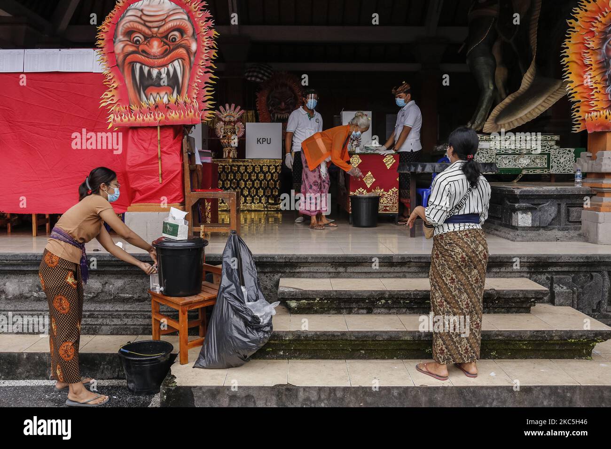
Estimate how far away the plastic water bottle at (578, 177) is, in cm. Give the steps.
Edge pixels: (578, 168), (578, 187)
Physical size ≈ 19.0 cm
Size in the image = 187 - 168 = 19 px
Focal length ≈ 520 px
Distance = focal length × physical size / size in the image = 520 × 19.0 / 19 = 520.0 cm
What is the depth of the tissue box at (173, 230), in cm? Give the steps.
Edge pixels: (162, 229), (188, 233)
Physical size ≈ 17.3 cm
Size in the image = √((188 - 162)² + (233 - 229)²) = 26 px
Distance = focal length × physical size / size in the image = 520 × 17.3 / 26 = 346.0 cm
